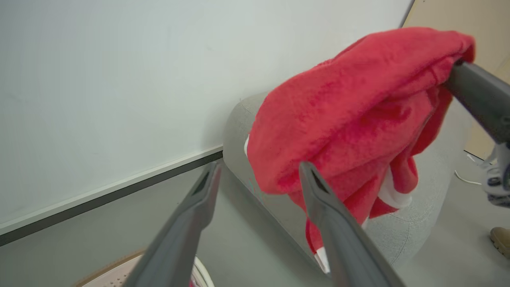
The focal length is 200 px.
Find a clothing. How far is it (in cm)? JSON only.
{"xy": [349, 118], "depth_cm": 12.3}
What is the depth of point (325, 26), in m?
0.818
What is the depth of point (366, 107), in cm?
12.0
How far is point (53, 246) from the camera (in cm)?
49.6
